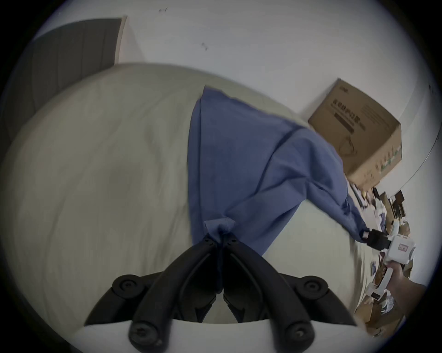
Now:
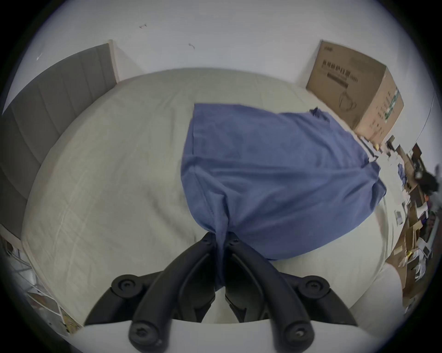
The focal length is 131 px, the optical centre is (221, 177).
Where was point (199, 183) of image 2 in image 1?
hidden
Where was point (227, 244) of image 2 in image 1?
on the gripper
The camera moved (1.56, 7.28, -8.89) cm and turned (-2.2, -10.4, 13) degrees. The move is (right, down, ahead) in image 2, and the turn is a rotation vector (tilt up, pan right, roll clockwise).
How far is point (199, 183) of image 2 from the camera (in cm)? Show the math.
Same point in image 1: hidden, so can't triangulate
Estimated depth ≈ 17.2 cm
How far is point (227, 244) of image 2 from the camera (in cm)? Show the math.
Same point in image 1: it moves with the camera, so can't triangulate
Estimated depth ≈ 8.5 cm
